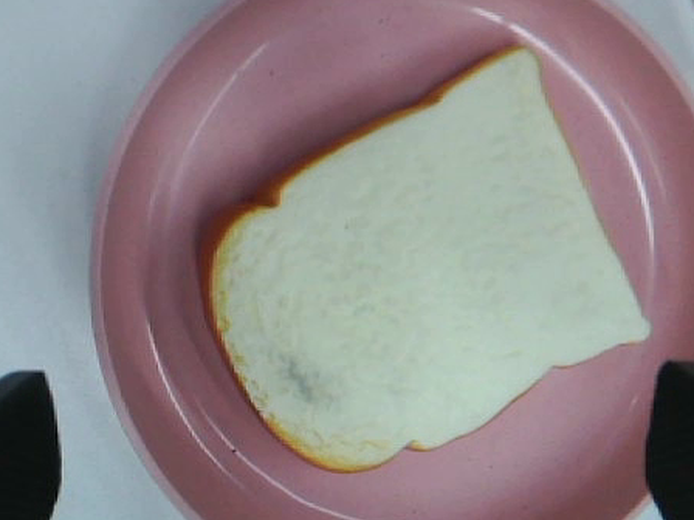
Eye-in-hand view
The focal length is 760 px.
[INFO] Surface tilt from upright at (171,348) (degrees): 59
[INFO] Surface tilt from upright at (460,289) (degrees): 88
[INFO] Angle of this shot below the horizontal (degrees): 78
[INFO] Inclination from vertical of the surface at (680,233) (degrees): 40
